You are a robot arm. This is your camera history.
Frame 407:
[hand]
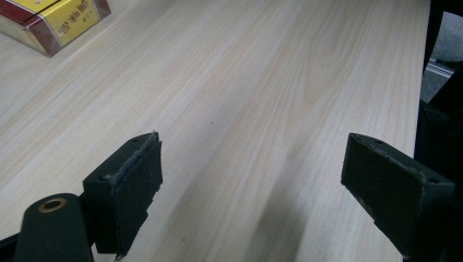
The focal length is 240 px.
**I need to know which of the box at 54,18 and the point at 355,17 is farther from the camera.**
The point at 355,17

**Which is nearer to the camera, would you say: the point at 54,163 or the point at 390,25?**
The point at 54,163

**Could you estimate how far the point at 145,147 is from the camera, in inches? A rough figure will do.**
3 inches

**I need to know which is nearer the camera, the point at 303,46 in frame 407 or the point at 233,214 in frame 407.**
The point at 233,214 in frame 407

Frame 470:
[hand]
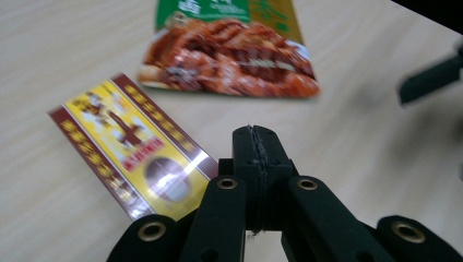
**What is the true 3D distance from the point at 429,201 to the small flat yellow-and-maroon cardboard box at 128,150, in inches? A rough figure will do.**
9 inches

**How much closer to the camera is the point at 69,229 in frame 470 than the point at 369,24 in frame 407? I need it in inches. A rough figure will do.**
2 inches

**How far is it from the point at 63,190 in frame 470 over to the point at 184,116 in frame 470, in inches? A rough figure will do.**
4 inches

